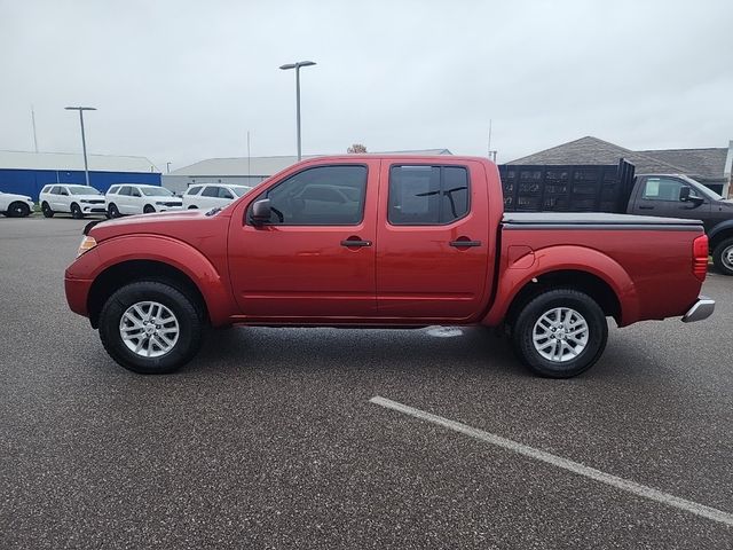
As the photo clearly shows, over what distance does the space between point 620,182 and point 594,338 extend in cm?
871

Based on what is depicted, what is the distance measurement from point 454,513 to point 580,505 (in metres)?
0.66

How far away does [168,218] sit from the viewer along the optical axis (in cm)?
418

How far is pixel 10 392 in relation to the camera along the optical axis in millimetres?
3762

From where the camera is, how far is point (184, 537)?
2258 mm

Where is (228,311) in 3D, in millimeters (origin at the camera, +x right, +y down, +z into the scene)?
(-1181, 309, 4160)

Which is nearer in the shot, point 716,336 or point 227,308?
point 227,308

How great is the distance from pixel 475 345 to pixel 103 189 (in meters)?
48.6

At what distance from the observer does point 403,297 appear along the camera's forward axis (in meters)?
4.09

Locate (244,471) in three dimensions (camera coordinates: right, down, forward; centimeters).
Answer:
(-70, 112, 278)

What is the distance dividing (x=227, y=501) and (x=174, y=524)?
0.27 metres

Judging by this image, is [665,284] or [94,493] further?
[665,284]

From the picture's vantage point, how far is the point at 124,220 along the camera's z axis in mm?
4301

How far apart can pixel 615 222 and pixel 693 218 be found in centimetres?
678

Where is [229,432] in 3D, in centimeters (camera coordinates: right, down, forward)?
(-91, 104, 322)

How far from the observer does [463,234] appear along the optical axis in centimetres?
397

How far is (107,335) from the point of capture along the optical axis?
162 inches

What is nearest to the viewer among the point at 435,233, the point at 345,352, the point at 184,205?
the point at 435,233

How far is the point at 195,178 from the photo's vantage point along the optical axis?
6400 centimetres

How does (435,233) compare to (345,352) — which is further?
(345,352)

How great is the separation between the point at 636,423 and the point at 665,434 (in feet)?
0.65

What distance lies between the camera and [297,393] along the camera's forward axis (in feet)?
12.6

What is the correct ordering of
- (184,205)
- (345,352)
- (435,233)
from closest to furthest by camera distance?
1. (435,233)
2. (345,352)
3. (184,205)
